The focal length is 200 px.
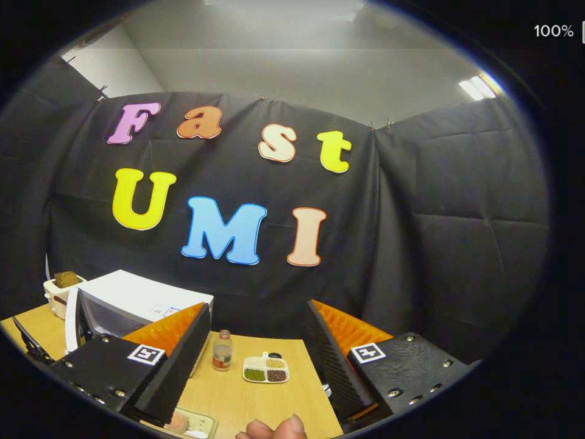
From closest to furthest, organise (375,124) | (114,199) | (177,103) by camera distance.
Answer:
(114,199)
(177,103)
(375,124)

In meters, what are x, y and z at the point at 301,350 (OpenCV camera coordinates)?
(0.062, 0.564, 0.591)

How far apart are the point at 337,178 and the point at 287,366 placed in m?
0.893

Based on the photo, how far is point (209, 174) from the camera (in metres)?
0.704

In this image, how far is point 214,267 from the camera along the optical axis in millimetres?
681

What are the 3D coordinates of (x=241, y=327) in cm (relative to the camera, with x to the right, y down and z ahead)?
(-19.5, 51.4, 68.5)

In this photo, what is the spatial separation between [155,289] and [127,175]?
1.829 feet

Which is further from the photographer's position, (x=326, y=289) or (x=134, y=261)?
(x=326, y=289)

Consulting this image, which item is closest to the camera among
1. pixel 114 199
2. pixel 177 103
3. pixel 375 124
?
pixel 114 199

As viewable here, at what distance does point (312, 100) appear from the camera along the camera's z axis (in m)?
1.904

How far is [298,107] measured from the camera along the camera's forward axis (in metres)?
0.882

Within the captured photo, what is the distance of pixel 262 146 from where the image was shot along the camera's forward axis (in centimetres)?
78.7

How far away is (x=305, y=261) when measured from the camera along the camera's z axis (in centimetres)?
79.8

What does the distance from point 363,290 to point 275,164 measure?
2.443ft

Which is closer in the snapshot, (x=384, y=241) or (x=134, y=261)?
(x=134, y=261)

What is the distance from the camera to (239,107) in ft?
2.542

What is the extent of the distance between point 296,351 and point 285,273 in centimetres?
37.0

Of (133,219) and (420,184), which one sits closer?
(133,219)

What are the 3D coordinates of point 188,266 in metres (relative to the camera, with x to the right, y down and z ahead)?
(-0.390, 0.207, 0.649)

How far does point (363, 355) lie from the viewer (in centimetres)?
6.4

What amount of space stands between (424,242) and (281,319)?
0.692 meters

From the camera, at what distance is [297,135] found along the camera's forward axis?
85.1 cm

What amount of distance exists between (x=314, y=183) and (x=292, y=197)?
132mm
